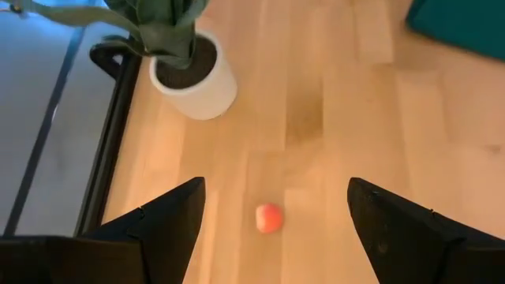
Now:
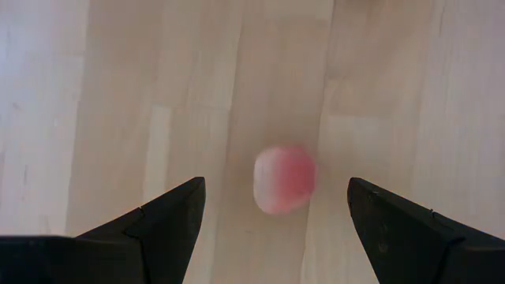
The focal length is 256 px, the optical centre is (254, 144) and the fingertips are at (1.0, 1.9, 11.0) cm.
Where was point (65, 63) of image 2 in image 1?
[170, 173]
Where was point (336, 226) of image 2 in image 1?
[298, 245]
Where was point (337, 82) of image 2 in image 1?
[290, 175]
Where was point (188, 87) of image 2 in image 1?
[225, 181]
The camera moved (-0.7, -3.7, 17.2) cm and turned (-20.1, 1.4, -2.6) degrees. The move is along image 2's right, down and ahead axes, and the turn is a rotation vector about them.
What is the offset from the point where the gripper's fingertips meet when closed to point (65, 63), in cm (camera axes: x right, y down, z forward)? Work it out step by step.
Match in image 1: (170, 173)
Lens distortion: small
With the camera's turn undone = (170, 173) rotated by (20.1, -1.4, 2.6) degrees = (162, 78)
Parallax in x = 162 − 65 = 97 px
Pixels from centre = 162 − 254 = -92 px
Depth = (focal length × move right − pixels from centre × move ahead) ÷ parallax = (256 × (-0.7) − (-92) × 17.2) ÷ 97 = (-179.2 − (-1582.4)) ÷ 97 = 1403.2 ÷ 97 = 14.5 cm
Right of the camera ≈ -10.9 cm
Down from the camera ≈ -4.6 cm
From the fingertips = (right, down, depth) − fingertips = (-10.9, -4.6, 14.5) − (1.0, 1.9, 11.0) = (-11.9, -6.5, 3.5) cm
Between the fingers? no
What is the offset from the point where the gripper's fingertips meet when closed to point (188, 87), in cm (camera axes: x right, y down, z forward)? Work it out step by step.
Match in image 1: (225, 181)
Lens distortion: small
With the camera's turn undone = (225, 181) rotated by (20.1, -1.4, 2.6) degrees = (219, 89)
Parallax in x = 219 − 188 = 31 px
Pixels from centre = 219 − 254 = -35 px
Depth = (focal length × move right − pixels from centre × move ahead) ÷ parallax = (256 × (-0.7) − (-35) × 17.2) ÷ 31 = (-179.2 − (-602)) ÷ 31 = 422.8 ÷ 31 = 13.6 cm
Right of the camera = (x − centre x) × depth ÷ focal length = (188 − 254) × 13.6 ÷ 256 = -3.5 cm
Down from the camera = (y − centre y) × depth ÷ focal length = (87 − 144) × 13.6 ÷ 256 = -3.0 cm
From the fingertips = (right, down, depth) − fingertips = (-3.5, -3.0, 13.6) − (1.0, 1.9, 11.0) = (-4.5, -4.9, 2.6) cm
Between the fingers? no
